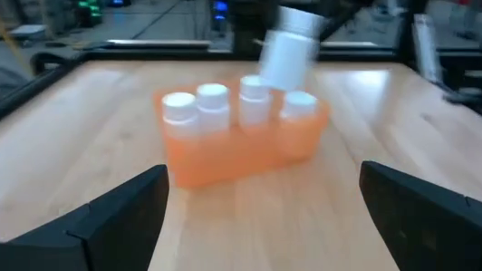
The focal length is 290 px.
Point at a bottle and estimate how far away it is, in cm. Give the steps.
Pixel: (254, 95)
Opposite edges: (239, 100), (270, 101)
Span in pixels = √((270 - 239)² + (101 - 100)²) = 31 px
Physical span ≈ 3.9 cm
Depth = focal length · physical span / span in pixels = 290 · 3.9 / 31 = 36.5 cm
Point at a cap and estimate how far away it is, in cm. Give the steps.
Pixel: (179, 108)
Opposite edges: (163, 106), (195, 106)
Span in pixels = 195 - 163 = 32 px
Physical span ≈ 3.4 cm
Depth = focal length · physical span / span in pixels = 290 · 3.4 / 32 = 30.8 cm
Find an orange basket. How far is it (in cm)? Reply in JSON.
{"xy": [237, 153], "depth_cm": 30.1}
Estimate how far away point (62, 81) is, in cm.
55.9
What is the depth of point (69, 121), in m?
0.425
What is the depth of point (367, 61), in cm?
66.2
